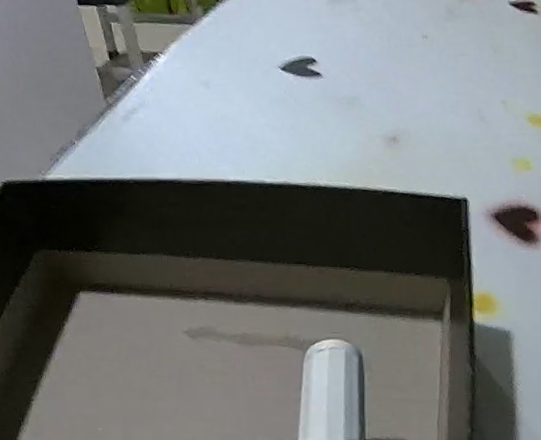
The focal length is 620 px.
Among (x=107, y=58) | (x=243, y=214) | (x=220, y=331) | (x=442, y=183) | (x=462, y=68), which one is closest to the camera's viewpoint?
(x=243, y=214)

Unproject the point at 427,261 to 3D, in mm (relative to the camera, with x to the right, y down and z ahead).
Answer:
(62, 16, 242)

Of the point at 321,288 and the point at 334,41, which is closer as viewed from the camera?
the point at 321,288

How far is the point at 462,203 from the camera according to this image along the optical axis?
0.22m

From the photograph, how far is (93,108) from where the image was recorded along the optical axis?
148.3 cm

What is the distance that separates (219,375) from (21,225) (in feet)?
0.37

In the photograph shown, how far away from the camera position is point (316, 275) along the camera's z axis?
260 mm

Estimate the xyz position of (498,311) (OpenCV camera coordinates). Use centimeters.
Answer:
(10.2, 3.9, 26.3)

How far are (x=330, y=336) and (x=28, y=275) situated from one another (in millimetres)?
142

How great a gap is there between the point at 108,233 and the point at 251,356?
8.2cm

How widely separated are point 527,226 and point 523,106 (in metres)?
0.12

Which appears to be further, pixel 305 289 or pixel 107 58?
pixel 107 58

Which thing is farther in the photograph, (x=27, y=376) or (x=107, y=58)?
(x=107, y=58)

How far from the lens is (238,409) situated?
0.24m

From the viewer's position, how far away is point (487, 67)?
41.6cm

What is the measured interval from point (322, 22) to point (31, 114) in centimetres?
99.1

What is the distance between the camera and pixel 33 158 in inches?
52.46

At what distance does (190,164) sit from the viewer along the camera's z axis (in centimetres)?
36.2

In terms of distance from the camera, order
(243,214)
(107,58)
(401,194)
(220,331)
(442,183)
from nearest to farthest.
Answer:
(401,194) < (243,214) < (220,331) < (442,183) < (107,58)

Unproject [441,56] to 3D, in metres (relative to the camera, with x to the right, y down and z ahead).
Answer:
(0.119, -0.122, 0.430)

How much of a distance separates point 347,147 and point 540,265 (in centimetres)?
13.2

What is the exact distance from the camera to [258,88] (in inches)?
16.36

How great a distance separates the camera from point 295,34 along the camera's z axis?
0.47 metres
